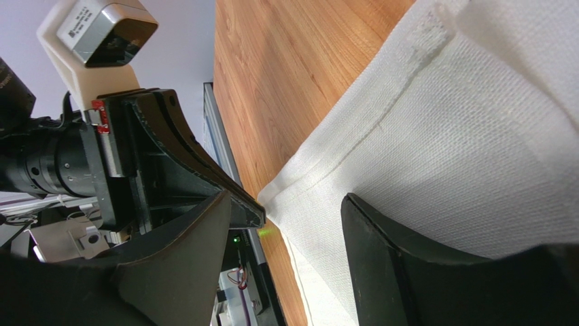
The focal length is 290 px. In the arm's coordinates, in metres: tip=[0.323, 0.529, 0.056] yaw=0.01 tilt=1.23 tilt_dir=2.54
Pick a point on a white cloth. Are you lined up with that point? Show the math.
White cloth: pixel (445, 138)
Spot straight below the gripper: (334, 186)
Offset right in the image: about 0.061 m
Offset up in the image: about 0.039 m
Image right, in the arm's axes = (cos(yaw), sin(yaw)) = (cos(0.01), sin(0.01)) = (1.000, 0.010)
Image up, in the arm's axes = (-sin(yaw), cos(yaw)) = (-0.010, 1.000)
Move = offset right * image right + offset up * image up = 0.061 * (1.000, 0.010) + 0.039 * (-0.010, 1.000) = (0.061, 0.040) m
New position = tip + move = (0.323, 0.529) + (0.061, 0.040) = (0.384, 0.569) m
Distance to move = sqrt(0.061^2 + 0.040^2) = 0.073 m
Lined up (within 0.02 m)? 0.073 >= 0.02, so no
